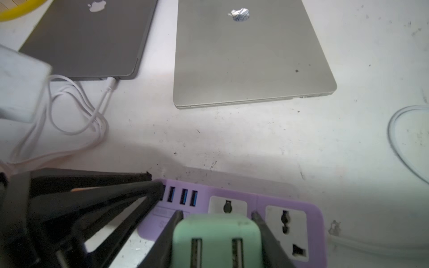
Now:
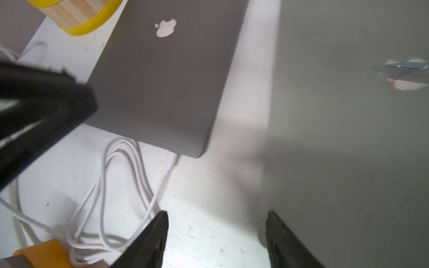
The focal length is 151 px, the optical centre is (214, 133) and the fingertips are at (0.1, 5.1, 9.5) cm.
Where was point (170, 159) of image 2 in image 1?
[108, 80]
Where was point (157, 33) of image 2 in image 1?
[90, 9]
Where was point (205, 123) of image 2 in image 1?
[133, 53]
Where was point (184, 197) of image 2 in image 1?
[124, 105]
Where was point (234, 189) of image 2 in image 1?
[159, 89]
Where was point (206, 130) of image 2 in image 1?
[135, 58]
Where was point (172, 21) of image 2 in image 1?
[102, 2]
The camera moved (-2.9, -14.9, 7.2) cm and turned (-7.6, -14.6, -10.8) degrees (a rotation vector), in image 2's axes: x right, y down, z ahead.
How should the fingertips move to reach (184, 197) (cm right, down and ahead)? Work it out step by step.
In image 1: (124, 105)
Lens distortion: small
Without the rotation = (124, 105) rotated by (7.6, 14.6, 10.8) degrees = (176, 76)
Shift in y = 76 − 197 = -121 px
Pixels from centre = 76 − 133 = -57 px
Depth = (focal length × move down − pixels from centre × move ahead) / shift = (151 × (-14.9) − (-57) × 7.2) / (-121) = (-2249.9 − (-410.4)) / (-121) = -1839.5 / (-121) = 15.2 cm
Right of the camera ≈ -3.0 cm
Down from the camera ≈ 6.0 cm
Offset = (right, down, depth) − fingertips = (-3.0, 6.0, 15.2) − (0.1, 5.1, 9.5) = (-3.1, 0.9, 5.7) cm
Between the fingers? no
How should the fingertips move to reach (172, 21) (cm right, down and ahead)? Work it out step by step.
In image 1: (102, 2)
Lens distortion: small, but non-square pixels can throw off triangulation
Estimated depth ≈ 21.6 cm
Right of the camera ≈ -6.1 cm
Down from the camera ≈ -15.0 cm
Offset = (right, down, depth) − fingertips = (-6.1, -15.0, 21.6) − (0.1, 5.1, 9.5) = (-6.2, -20.1, 12.1) cm
Between the fingers? no
